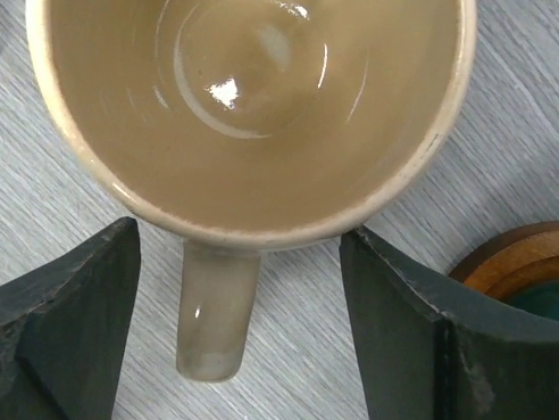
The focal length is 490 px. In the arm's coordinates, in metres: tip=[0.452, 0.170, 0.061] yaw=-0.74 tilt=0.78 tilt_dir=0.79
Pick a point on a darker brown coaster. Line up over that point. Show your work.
Darker brown coaster: at (550, 250)
Spot straight below the gripper: (236, 210)
Error right in the image ≈ 0.118 m
Error up in the image ≈ -0.015 m
Image right, in the arm's axes = (cos(yaw), sin(yaw)) = (cos(-0.74), sin(-0.74)) = (0.738, -0.674)
Image up, in the arm's axes = (-sin(yaw), cos(yaw)) = (0.674, 0.738)
Move = error right × image right + error up × image up = 0.118 × (0.738, -0.674) + (-0.015) × (0.674, 0.738) = (0.077, -0.091) m
New position = tip + move = (0.452, 0.170) + (0.077, -0.091) = (0.529, 0.079) m
Distance to move = √(0.077² + (-0.091)²) = 0.119 m
Lined up to begin with (within 0.02 m)? 0.119 ≥ 0.02, so no
